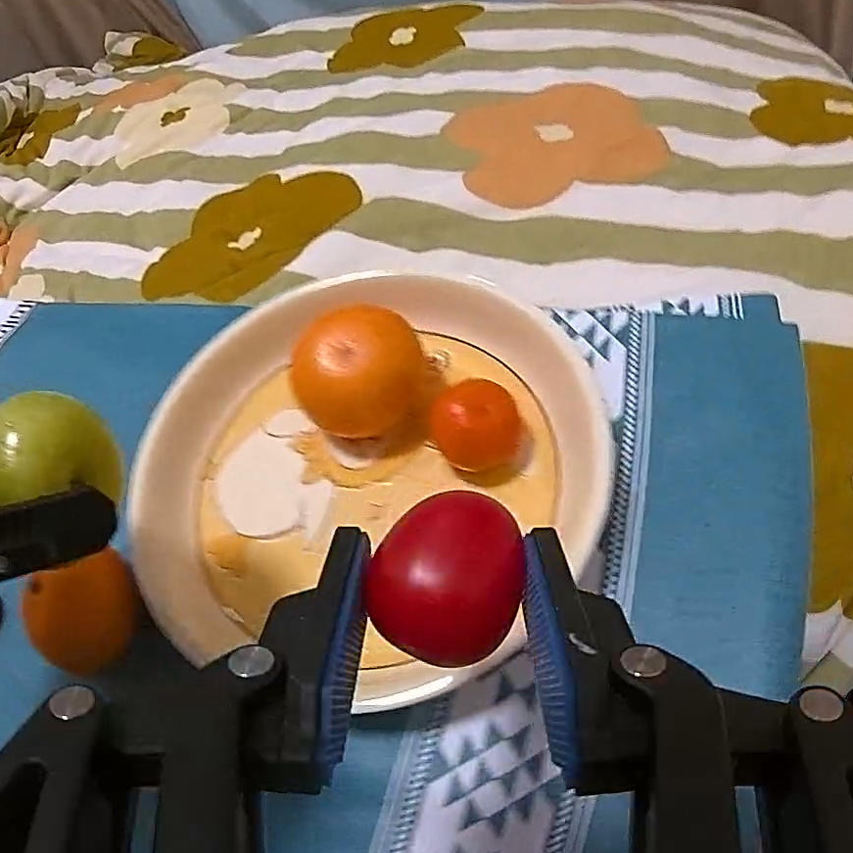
### Can you tell whether the red tomato-like fruit at (448, 574) is broader than 6 cm? Write 1 for yes and 0 for no.
0

### From the camera's point of view, is the green apple at (34, 446) or the cream plate farther away?
the cream plate

### Tell me how far into the scene the floral quilt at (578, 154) sits, measured from the camera. Measure in centimeters.
67.3 cm

